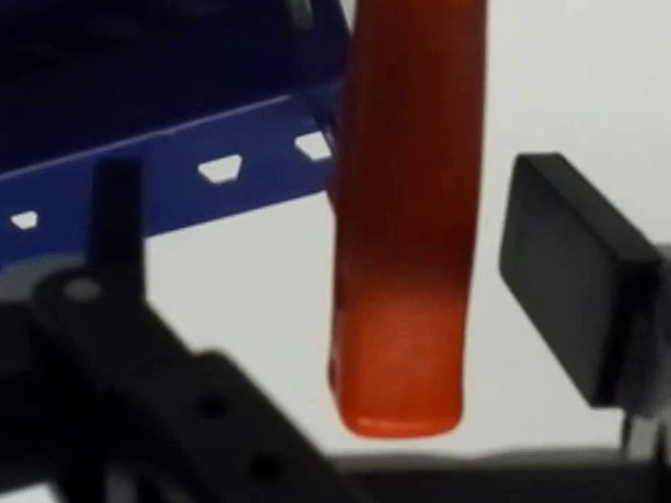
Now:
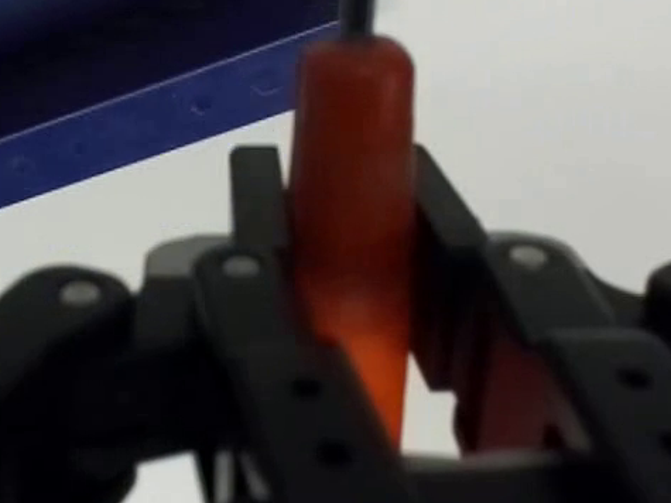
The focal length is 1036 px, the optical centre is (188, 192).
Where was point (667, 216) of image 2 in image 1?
out of view
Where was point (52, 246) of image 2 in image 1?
out of view
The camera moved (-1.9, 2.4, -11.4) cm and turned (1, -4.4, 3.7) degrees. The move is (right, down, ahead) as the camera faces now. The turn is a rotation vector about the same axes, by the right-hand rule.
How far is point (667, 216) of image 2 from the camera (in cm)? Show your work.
Match in image 1: out of view, so can't triangulate
Depth by eye: about 41.8 cm
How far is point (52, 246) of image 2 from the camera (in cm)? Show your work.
Match in image 1: out of view, so can't triangulate
Depth by eye: about 45.5 cm
